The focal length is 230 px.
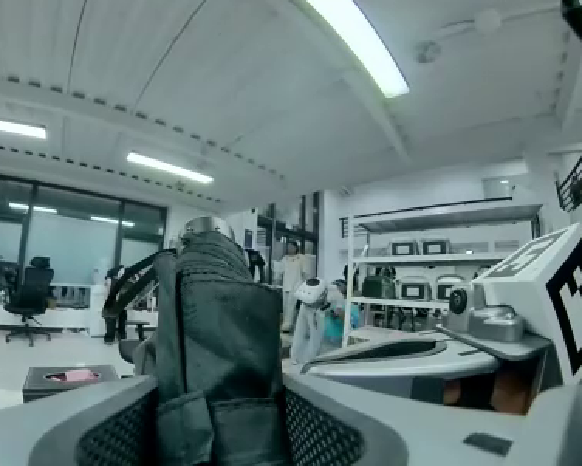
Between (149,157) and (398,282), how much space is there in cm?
320.0

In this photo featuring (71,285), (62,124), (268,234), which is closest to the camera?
(62,124)

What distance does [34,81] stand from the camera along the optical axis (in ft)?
3.978

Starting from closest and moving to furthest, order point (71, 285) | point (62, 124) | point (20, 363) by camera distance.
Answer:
point (20, 363) < point (62, 124) < point (71, 285)

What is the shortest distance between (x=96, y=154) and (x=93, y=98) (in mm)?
1401

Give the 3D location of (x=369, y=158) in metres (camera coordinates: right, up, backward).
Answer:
(1.149, 1.066, -3.454)

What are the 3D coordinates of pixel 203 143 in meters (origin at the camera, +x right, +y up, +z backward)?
(-1.106, 1.233, -2.900)

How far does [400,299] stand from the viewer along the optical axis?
234.7 centimetres

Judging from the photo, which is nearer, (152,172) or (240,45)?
(240,45)

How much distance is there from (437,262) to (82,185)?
5.227 meters

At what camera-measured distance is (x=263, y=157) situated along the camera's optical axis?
11.233 feet

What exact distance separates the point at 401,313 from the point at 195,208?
16.470ft

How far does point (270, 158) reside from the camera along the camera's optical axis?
3.461 meters

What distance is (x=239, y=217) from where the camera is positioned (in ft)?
18.304

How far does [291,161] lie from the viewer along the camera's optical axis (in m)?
3.560

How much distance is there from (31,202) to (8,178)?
24.15 inches

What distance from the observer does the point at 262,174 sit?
3.784 meters

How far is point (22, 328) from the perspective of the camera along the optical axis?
1.742 metres

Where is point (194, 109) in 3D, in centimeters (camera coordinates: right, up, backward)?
(-97.3, 139.0, -227.6)

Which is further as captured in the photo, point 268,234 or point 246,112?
point 268,234

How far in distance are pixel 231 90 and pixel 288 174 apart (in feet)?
6.511

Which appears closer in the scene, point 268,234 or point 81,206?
point 81,206

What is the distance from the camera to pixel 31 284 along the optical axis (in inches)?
74.03
